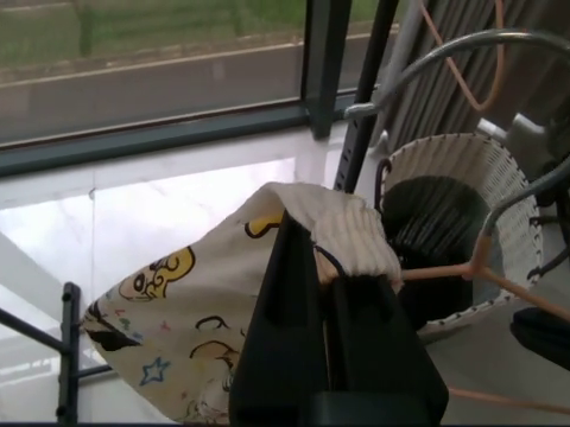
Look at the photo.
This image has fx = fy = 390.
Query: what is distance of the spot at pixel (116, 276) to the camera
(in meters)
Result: 1.176 m
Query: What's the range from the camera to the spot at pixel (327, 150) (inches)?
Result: 58.2 in
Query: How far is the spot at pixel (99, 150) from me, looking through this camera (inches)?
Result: 53.9 in
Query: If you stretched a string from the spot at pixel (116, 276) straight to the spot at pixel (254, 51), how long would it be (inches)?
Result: 34.3 in
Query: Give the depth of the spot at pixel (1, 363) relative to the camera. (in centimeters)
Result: 103.0 cm
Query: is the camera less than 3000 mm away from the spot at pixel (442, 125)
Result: yes
